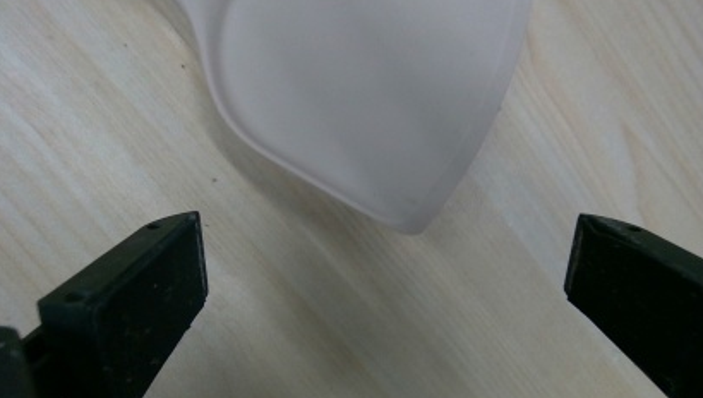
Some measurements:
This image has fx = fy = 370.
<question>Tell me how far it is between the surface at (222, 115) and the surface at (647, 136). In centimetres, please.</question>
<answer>18.2 centimetres</answer>
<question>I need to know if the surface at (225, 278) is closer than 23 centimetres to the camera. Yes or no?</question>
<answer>Yes</answer>
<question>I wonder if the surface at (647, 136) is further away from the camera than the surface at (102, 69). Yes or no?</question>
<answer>Yes</answer>
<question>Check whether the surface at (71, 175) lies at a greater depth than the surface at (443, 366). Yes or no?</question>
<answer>No</answer>
